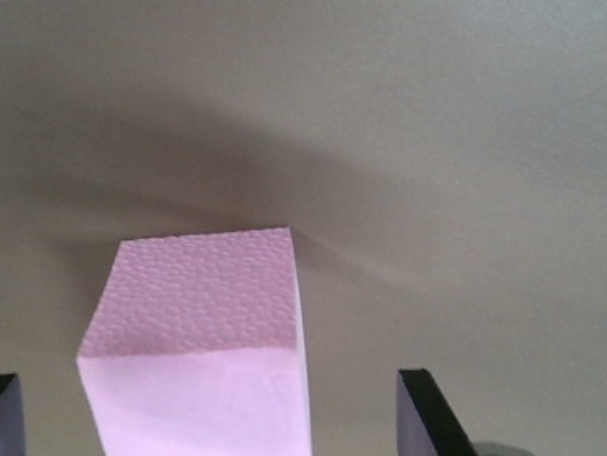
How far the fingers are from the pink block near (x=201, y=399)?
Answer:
That's about 7 millimeters.
